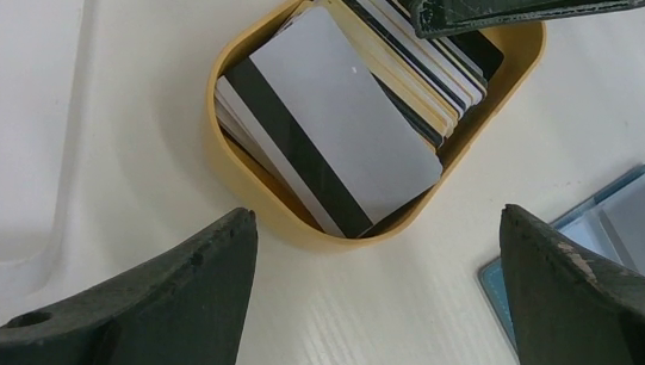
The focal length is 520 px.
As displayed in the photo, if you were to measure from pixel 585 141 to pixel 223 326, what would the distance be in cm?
27.3

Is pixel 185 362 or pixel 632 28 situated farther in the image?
pixel 632 28

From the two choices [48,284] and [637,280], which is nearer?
[637,280]

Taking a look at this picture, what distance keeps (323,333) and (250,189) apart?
2.96 inches

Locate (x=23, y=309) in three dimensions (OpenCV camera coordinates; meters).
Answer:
(-0.107, 0.045, 0.201)

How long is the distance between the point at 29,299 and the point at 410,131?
15.6cm

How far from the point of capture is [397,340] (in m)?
0.239

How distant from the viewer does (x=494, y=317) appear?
0.256 meters

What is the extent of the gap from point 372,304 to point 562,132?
16.5 centimetres

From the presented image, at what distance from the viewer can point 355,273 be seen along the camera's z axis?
0.789 ft

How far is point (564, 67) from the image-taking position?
1.048ft

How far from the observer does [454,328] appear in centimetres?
24.8

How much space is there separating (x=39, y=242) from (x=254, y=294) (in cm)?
8.1

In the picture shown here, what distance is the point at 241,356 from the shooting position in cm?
21.7

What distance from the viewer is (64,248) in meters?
0.209

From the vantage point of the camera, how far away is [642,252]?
28.6 cm

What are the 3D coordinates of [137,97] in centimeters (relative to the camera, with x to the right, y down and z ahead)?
(-7.9, -3.7, 23.2)

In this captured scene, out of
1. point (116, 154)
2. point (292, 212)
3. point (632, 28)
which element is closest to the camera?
point (292, 212)

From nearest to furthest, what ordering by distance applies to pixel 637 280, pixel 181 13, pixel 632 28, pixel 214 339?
pixel 637 280 → pixel 214 339 → pixel 181 13 → pixel 632 28

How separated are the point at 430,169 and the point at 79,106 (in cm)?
14.8

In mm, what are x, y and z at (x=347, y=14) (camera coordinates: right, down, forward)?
(11, -72, 218)

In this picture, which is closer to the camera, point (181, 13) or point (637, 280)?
point (637, 280)

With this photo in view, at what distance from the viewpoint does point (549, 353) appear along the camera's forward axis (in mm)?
101
